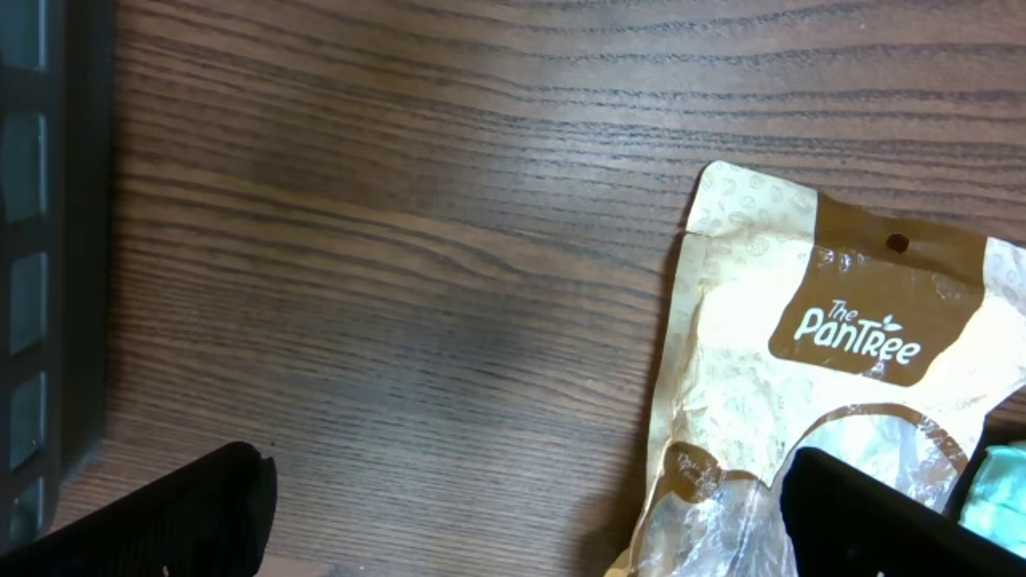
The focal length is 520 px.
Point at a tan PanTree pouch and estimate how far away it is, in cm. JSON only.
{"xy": [845, 350], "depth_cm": 19.6}
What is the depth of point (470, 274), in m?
0.196
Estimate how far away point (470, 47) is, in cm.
17.4
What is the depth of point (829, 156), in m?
0.189
